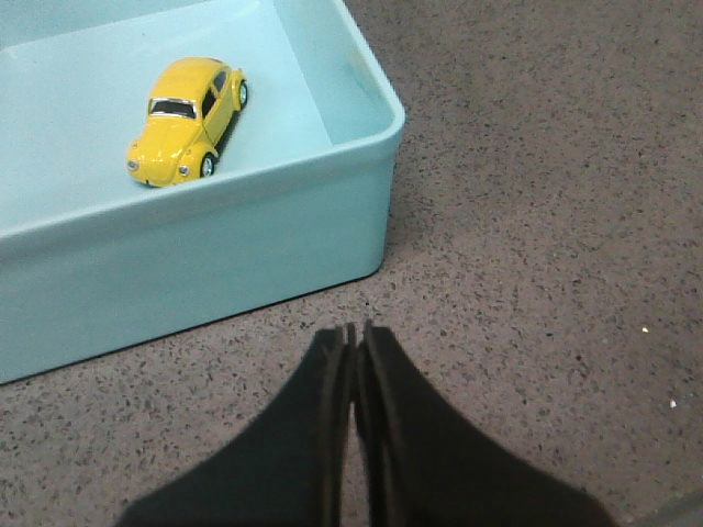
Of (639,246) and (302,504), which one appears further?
(639,246)

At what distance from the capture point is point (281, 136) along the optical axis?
0.352 metres

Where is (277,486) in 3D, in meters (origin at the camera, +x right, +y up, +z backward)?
(-0.009, -0.028, -0.062)

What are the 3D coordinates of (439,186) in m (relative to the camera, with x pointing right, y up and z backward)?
(0.052, 0.032, -0.321)

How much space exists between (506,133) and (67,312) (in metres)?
0.265

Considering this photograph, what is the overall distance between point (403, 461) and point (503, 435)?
0.183m

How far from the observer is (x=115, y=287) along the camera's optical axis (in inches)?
8.77

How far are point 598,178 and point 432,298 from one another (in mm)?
128

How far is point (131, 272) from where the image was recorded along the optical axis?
0.218m

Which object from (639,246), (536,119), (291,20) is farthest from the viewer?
(291,20)

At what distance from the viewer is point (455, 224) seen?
11.92 inches

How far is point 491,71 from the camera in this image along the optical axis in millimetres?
382

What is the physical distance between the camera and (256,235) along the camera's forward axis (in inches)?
8.78

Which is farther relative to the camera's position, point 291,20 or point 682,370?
point 291,20

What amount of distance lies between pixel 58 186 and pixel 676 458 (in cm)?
35.7

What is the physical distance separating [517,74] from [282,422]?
1.163ft

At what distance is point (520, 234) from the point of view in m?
0.295

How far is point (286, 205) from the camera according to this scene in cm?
21.2

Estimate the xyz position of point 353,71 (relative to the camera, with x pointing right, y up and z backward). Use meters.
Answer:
(0.000, 0.078, -0.251)

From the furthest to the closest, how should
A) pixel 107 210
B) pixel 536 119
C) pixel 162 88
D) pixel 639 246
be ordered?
pixel 536 119, pixel 162 88, pixel 639 246, pixel 107 210

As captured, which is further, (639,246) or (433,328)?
(639,246)

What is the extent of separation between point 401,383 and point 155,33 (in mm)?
425

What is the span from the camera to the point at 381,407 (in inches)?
3.45
